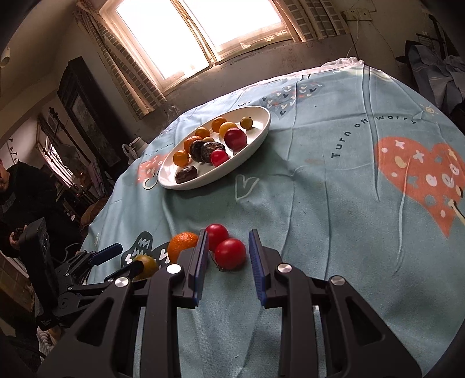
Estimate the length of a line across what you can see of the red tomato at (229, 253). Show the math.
Physical size ≈ 2.9 cm
Edge pixels: (223, 240), (237, 267)
Size in the image = sqrt((237 - 223)^2 + (267 - 240)^2) = 30 px
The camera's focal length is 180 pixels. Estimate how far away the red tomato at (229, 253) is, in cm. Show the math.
Distance from the camera = focal length * physical size / size in the image = 180 * 2.9 / 30 = 17.4 cm
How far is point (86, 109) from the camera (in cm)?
117.6
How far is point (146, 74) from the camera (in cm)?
100.6
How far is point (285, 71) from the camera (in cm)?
91.0
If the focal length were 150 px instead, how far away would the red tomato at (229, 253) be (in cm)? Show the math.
Distance from the camera = focal length * physical size / size in the image = 150 * 2.9 / 30 = 14.5 cm
